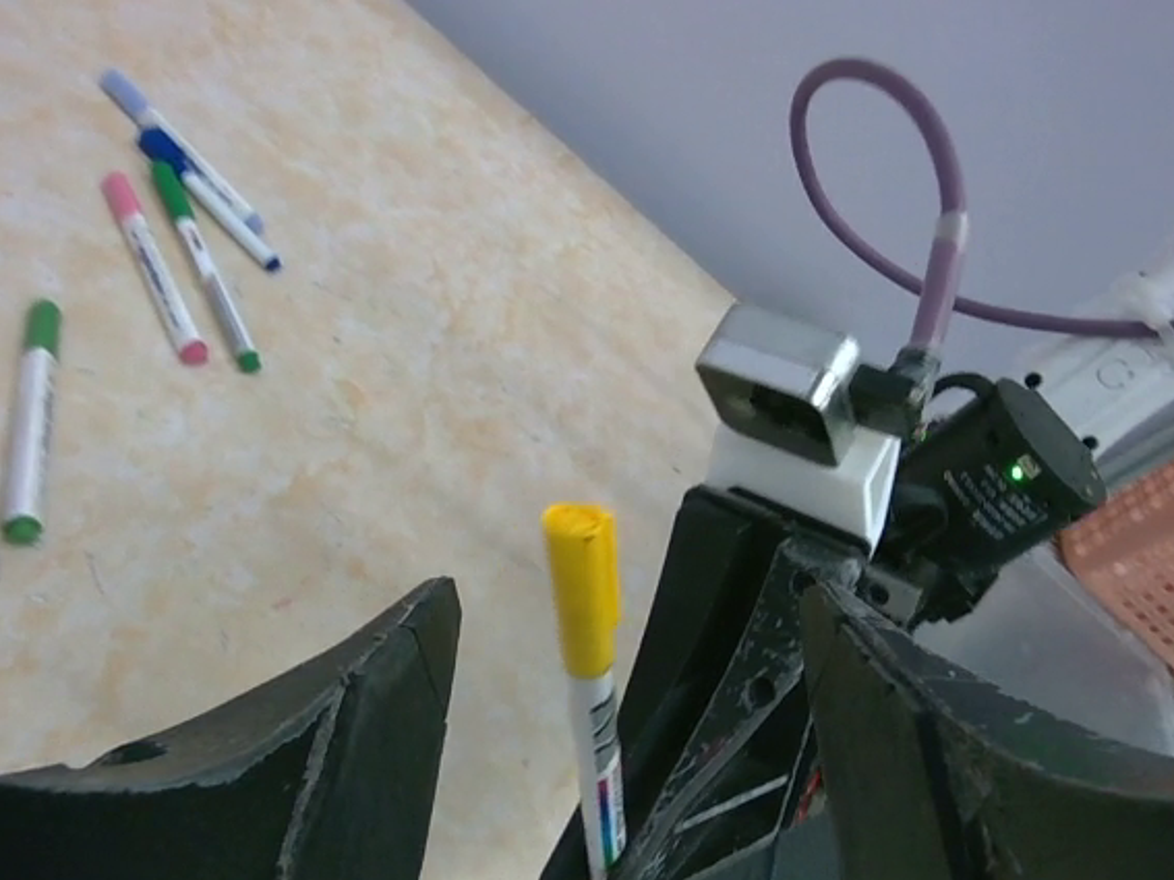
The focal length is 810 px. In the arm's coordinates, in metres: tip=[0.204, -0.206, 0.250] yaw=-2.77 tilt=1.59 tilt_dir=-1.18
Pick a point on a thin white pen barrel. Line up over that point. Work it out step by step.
Thin white pen barrel: pixel (34, 404)
Spot straight below the gripper: (596, 637)
Offset right in the picture ~ -0.166 m
Offset up in the picture ~ 0.163 m
Picture right, in the arm's axes = (cos(yaw), sin(yaw)) = (cos(-2.77), sin(-2.77)) = (-0.932, -0.363)
Picture up, in the arm's axes = (-sin(yaw), cos(yaw)) = (0.363, -0.932)
Move = offset right * picture right + offset up * picture up = -0.166 * (-0.932, -0.363) + 0.163 * (0.363, -0.932) = (0.214, -0.092) m
New position = tip + move = (0.204, -0.206) + (0.214, -0.092) = (0.418, -0.298) m
Length of the move = sqrt(0.214**2 + (-0.092)**2) = 0.233 m
Already lined up (within 0.02 m)? 0.233 >= 0.02, so no
